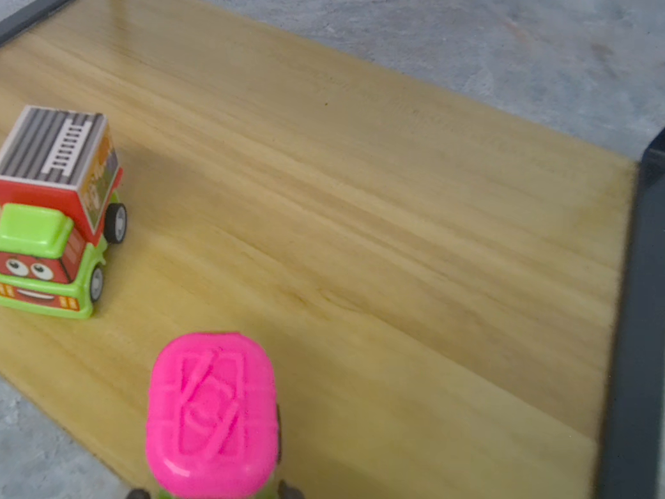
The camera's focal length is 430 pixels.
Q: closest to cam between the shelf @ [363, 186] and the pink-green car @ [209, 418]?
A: It looks like the pink-green car is nearer.
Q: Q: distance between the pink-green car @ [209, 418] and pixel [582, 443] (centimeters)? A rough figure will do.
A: About 11 cm, straight-line.
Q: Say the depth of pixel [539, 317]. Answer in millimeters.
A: Pixel [539, 317] sits about 157 mm away.
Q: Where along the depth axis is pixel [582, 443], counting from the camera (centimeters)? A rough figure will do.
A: Pixel [582, 443] sits about 14 cm away.
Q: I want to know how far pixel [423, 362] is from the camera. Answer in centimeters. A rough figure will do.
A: Maybe 14 cm.
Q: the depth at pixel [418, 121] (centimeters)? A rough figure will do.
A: Approximately 20 cm.
